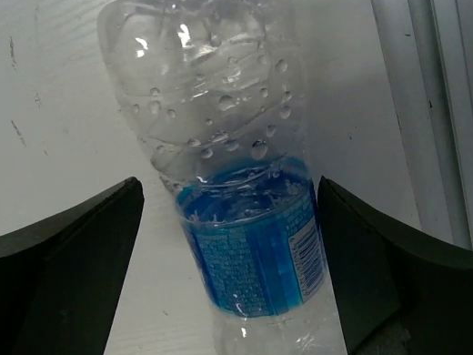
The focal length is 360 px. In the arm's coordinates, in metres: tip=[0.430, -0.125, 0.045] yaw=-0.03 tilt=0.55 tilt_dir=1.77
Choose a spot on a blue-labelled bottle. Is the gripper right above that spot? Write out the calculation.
Blue-labelled bottle: pixel (203, 61)
Spot straight below the gripper: (229, 186)
Offset right in the image ≈ -0.012 m
Offset up in the image ≈ 0.051 m
Image right, in the arm's axes = (cos(yaw), sin(yaw)) = (cos(-0.03), sin(-0.03)) = (1.000, -0.030)
Image up, in the arm's axes = (-sin(yaw), cos(yaw)) = (0.030, 1.000)
Move = offset right * image right + offset up * image up = -0.012 * (1.000, -0.030) + 0.051 * (0.030, 1.000) = (-0.010, 0.051) m
Goal = tip + move = (0.430, -0.125) + (-0.010, 0.051) = (0.420, -0.074) m
Length of the move = sqrt((-0.010)^2 + 0.051^2) = 0.052 m
Lined up (within 0.02 m)? 0.052 >= 0.02, so no
